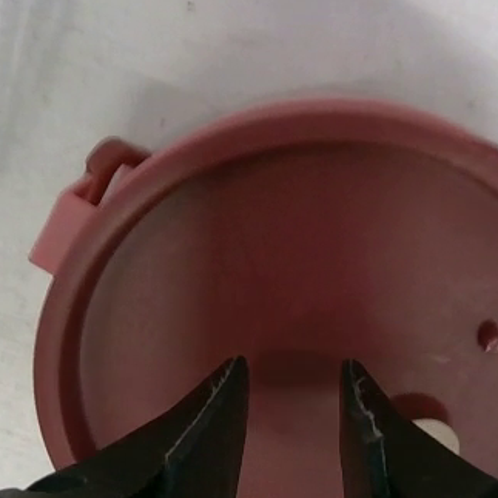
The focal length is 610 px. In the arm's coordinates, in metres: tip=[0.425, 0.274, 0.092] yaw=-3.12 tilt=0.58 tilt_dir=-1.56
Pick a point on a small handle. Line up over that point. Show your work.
Small handle: at (113, 158)
Spot straight below the gripper: (293, 360)
Offset right in the picture ≈ -0.049 m
Offset up in the picture ≈ 0.049 m
Picture right, in the arm's axes = (cos(yaw), sin(yaw)) = (cos(-3.12), sin(-3.12)) = (-1.000, -0.022)
Picture up, in the arm's axes = (-sin(yaw), cos(yaw)) = (0.022, -1.000)
Move = offset right × picture right + offset up × picture up = -0.049 × (-1.000, -0.022) + 0.049 × (0.022, -1.000) = (0.050, -0.048) m
Target = tip + move = (0.425, 0.274) + (0.050, -0.048) = (0.475, 0.226) m
Length of the move = √(0.050² + (-0.048)²) = 0.069 m
Lined up already (within 0.02 m)? 0.069 ≥ 0.02, so no
